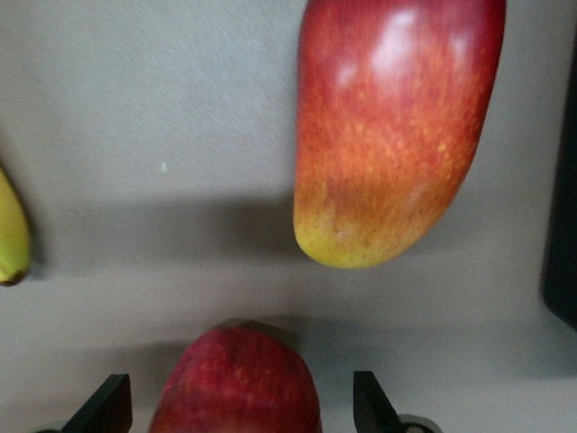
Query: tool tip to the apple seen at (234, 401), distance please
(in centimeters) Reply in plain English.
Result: The fingertips are 3.2 centimetres from the apple seen at (234, 401).
